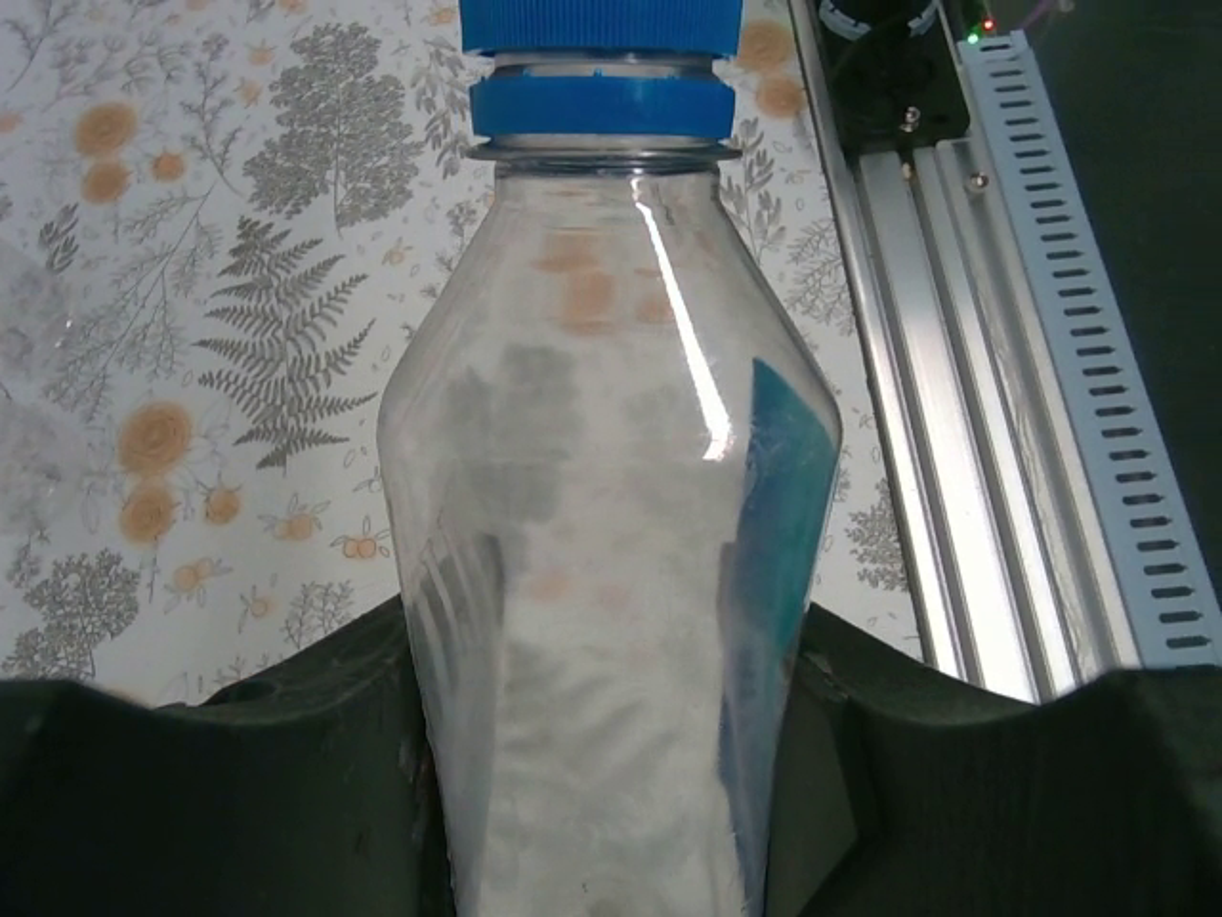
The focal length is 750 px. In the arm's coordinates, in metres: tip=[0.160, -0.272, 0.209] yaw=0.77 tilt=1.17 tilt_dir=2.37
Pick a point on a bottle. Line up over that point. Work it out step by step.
Bottle: at (608, 425)
Going straight down, the gripper lands at: (610, 554)
Error right in the image ≈ 0.007 m
Error up in the image ≈ 0.000 m
Image right, in the arm's axes = (cos(yaw), sin(yaw)) = (cos(0.77), sin(0.77)) = (0.718, 0.696)
Image up, in the arm's axes = (-sin(yaw), cos(yaw)) = (-0.696, 0.718)
Move = error right * image right + error up * image up = 0.007 * (0.718, 0.696) + 0.000 * (-0.696, 0.718) = (0.005, 0.005) m
Goal = tip + move = (0.160, -0.272) + (0.005, 0.005) = (0.165, -0.267) m
Distance to move = sqrt(0.005^2 + 0.005^2) = 0.007 m
Lined up before the move (within 0.02 m)? 0.007 < 0.02, so yes
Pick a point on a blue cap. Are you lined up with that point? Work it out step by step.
Blue cap: at (531, 100)
Going straight down, the gripper lands at: (610, 554)
Error right in the image ≈ 0.000 m
Error up in the image ≈ 0.029 m
Image right, in the arm's axes = (cos(yaw), sin(yaw)) = (cos(0.77), sin(0.77)) = (0.718, 0.696)
Image up, in the arm's axes = (-sin(yaw), cos(yaw)) = (-0.696, 0.718)
Move = error right * image right + error up * image up = 0.000 * (0.718, 0.696) + 0.029 * (-0.696, 0.718) = (-0.020, 0.021) m
Goal = tip + move = (0.160, -0.272) + (-0.020, 0.021) = (0.140, -0.251) m
Distance to move = sqrt((-0.020)^2 + 0.021^2) = 0.029 m
Lined up (within 0.02 m)? 0.029 >= 0.02, so no
